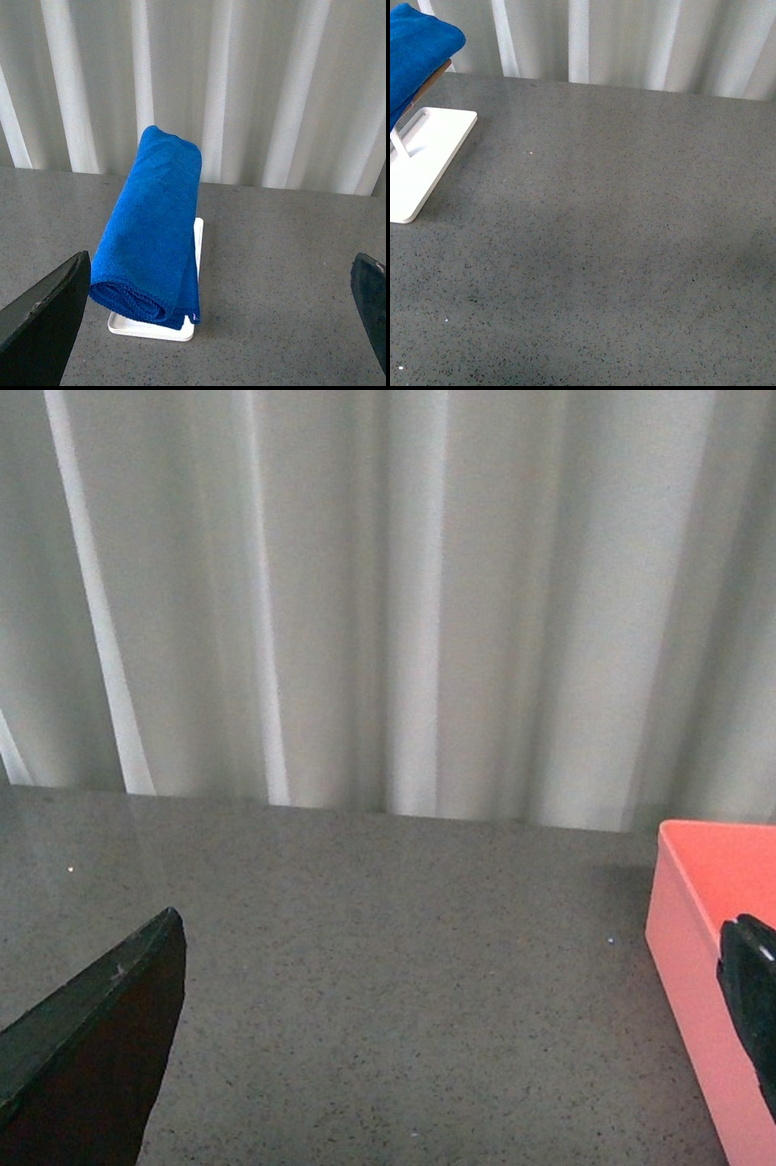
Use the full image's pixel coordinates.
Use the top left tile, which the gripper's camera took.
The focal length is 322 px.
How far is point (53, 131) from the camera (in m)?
0.724
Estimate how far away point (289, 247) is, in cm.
54.1
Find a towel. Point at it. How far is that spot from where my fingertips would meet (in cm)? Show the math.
Where the fingertips would meet: pixel (216, 265), depth ≈ 10.2 cm
Towel: pixel (153, 216), depth ≈ 33.4 cm
Ahead = object depth - fingertip depth = 33.4 - 10.2 = 23.2 cm
Right of the fingertips ≈ -4.5 cm
Down from the fingertips ≈ -0.2 cm
Total distance = √(ahead² + right² + down²) = √(23.2² + (-4.5)² + (-0.2)²) = 23.6 cm
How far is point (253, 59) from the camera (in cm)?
57.2
